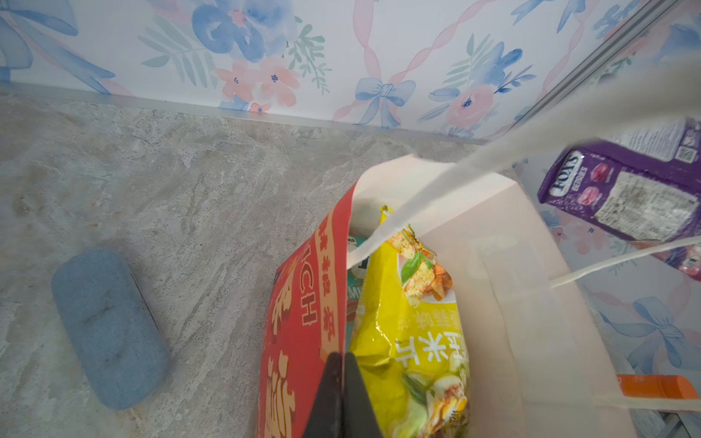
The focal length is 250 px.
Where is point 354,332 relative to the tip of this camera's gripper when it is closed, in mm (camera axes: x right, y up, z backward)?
(7, -10, -53)

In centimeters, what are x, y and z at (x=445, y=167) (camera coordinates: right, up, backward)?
(6.5, 3.4, -15.8)

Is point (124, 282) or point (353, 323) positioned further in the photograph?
point (124, 282)

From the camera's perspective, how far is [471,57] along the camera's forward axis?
53.1 cm

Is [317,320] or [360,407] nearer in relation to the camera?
[360,407]

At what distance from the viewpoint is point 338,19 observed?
40.4 cm

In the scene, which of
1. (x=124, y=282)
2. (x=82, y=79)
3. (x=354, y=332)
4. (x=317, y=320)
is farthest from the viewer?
(x=82, y=79)

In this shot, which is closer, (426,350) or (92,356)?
(426,350)

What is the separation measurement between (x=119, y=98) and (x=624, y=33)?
1.035 metres

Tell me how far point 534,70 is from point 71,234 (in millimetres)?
934

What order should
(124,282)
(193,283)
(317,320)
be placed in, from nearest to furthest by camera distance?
(317,320) → (124,282) → (193,283)

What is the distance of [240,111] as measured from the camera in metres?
0.478

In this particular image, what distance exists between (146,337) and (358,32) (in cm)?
51.1

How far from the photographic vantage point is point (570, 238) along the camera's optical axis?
68.3cm

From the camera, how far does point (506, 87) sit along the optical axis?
63.2cm

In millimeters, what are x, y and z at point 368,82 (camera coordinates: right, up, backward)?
(50, 280, -516)

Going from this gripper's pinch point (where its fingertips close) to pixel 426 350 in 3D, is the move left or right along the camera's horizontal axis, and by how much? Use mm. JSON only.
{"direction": "right", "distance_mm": 51}

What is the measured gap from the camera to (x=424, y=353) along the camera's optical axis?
0.151 m

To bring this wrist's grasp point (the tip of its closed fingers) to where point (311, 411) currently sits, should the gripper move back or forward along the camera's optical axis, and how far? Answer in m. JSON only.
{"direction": "back", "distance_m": 0.028}

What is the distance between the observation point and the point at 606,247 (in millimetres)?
620

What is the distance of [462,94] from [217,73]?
55.4cm

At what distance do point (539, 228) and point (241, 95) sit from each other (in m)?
0.500

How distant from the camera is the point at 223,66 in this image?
41.5 centimetres

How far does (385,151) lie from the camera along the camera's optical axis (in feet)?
1.859

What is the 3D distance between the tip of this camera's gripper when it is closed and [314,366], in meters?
0.018

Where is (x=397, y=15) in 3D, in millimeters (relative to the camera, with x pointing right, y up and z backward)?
(91, 338, -423)

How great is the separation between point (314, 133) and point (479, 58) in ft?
1.299
